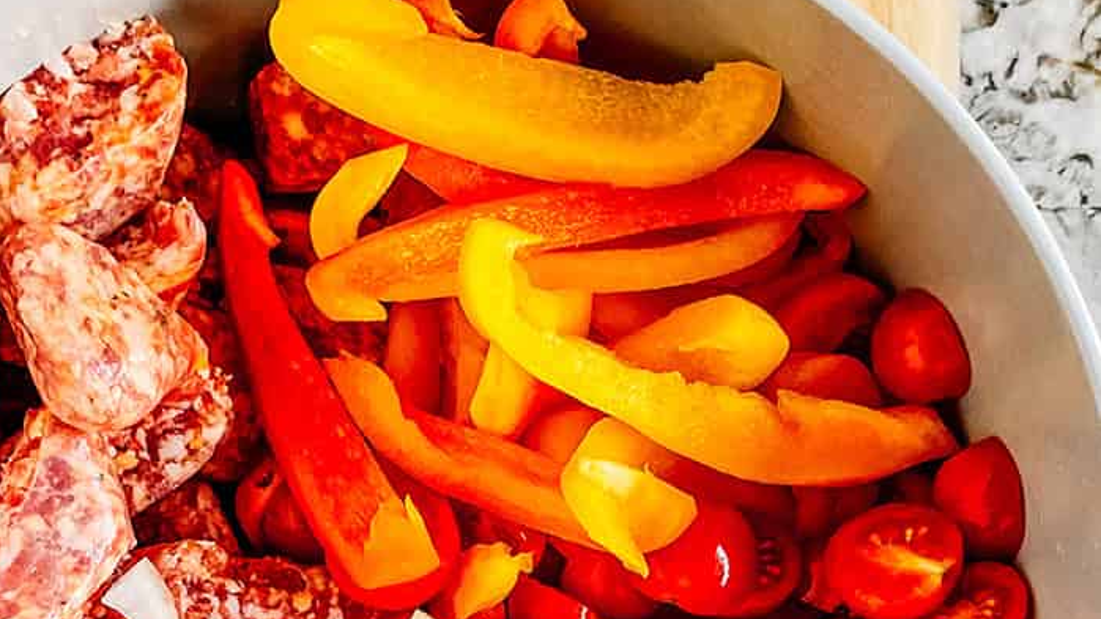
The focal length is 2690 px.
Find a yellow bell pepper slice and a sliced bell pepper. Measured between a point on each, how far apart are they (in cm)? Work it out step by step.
Yellow bell pepper slice: at (512, 96), depth ≈ 45.4 cm
Sliced bell pepper: at (566, 224), depth ≈ 46.3 cm
Gap in the image plane ≈ 2.3 cm
Depth gap = 46.3 - 45.4 = 0.9 cm
Straight-line distance = sqrt(gap in the image plane^2 + depth gap^2) = sqrt(2.3^2 + 0.9^2) = 2.5 cm
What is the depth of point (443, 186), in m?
0.468
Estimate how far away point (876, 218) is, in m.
0.465
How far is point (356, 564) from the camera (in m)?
0.470
